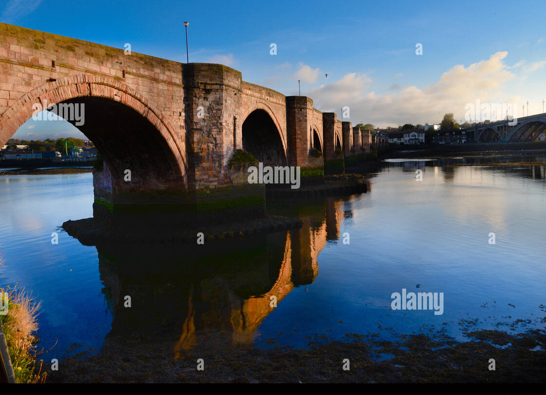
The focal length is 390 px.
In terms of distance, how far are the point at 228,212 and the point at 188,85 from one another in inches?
224

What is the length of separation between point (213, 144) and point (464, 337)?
12545 millimetres

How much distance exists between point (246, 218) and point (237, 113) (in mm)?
4997

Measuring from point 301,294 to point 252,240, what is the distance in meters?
6.25

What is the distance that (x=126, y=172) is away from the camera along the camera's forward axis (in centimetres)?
1663

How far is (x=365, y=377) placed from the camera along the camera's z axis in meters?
5.69

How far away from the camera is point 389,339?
7.08 m

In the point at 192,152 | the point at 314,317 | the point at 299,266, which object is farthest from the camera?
the point at 192,152

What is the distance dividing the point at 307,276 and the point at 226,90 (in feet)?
31.7

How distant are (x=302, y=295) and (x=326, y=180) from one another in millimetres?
25055

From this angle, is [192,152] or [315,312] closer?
[315,312]

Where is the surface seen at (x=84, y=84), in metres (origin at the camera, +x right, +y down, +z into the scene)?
(-5.67, -3.41, 11.77)

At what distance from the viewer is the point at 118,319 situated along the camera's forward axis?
28.9 feet

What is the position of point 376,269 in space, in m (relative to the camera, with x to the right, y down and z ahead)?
(3.14, 2.17, 11.82)

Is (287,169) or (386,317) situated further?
(287,169)

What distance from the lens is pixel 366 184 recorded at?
3417 centimetres

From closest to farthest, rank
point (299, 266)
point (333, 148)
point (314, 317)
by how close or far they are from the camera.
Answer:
point (314, 317), point (299, 266), point (333, 148)

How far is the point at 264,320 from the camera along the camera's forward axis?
8441mm

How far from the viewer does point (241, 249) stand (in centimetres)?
1475

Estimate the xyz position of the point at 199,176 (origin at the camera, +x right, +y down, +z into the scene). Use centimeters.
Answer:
(-308, -89, 1645)

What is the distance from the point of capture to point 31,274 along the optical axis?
40.9ft

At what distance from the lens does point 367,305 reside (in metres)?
8.92

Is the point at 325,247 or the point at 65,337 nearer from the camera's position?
the point at 65,337
